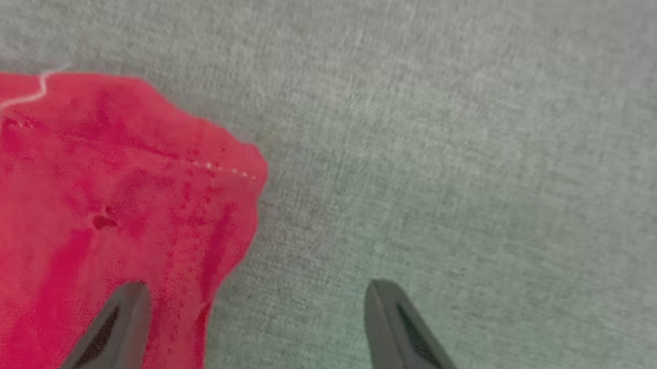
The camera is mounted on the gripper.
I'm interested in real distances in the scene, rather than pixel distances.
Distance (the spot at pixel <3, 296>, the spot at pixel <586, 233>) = 6 inches
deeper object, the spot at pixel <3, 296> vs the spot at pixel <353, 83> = the spot at pixel <353, 83>
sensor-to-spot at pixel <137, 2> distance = 5 inches
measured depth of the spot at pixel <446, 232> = 6 inches
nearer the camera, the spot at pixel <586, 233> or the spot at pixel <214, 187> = the spot at pixel <214, 187>
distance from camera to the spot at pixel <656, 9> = 8 inches
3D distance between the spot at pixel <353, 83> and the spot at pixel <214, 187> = 2 inches
